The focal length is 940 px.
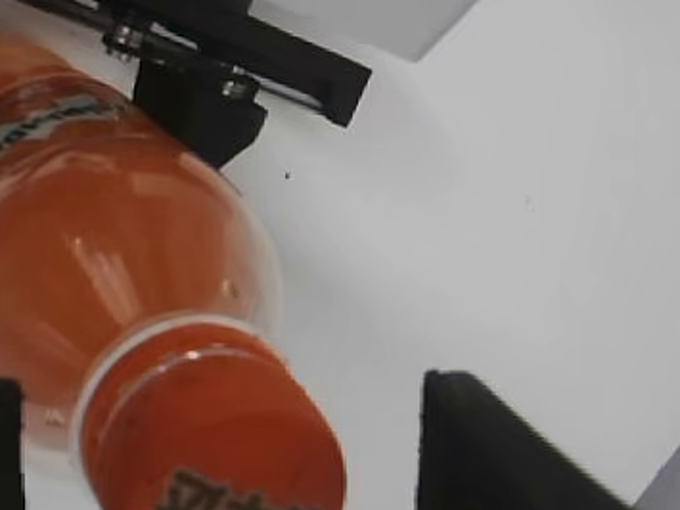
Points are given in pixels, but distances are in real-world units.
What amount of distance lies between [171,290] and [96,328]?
0.012 meters

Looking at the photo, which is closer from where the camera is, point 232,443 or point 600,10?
point 232,443

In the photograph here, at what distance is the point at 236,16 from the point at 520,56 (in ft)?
0.651

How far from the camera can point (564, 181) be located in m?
0.429

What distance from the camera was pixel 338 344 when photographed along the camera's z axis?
1.316 ft

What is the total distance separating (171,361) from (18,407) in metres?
0.019

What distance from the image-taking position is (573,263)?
17.53 inches

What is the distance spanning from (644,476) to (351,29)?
395 mm

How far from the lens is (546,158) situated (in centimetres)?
42.2

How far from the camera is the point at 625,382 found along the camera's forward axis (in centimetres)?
48.1

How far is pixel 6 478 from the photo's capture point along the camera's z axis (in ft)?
0.344

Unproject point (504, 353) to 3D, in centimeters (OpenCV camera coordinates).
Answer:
(7.5, 4.5, 44.2)

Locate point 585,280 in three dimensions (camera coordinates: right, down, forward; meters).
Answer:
(0.112, 0.012, 0.452)

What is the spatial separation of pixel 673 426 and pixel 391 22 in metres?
0.387

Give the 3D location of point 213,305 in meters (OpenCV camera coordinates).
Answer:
(-0.018, 0.007, 0.134)

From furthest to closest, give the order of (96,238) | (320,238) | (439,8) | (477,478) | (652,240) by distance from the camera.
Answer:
(652,240)
(320,238)
(439,8)
(96,238)
(477,478)

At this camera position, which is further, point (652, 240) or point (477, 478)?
point (652, 240)

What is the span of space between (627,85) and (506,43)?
0.067 meters

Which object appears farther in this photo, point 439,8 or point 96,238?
point 439,8

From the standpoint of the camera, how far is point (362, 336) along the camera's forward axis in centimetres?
40.6

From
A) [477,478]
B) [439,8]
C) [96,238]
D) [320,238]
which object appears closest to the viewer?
[477,478]

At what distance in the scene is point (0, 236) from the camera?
0.141m

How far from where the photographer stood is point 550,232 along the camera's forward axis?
1.425 ft
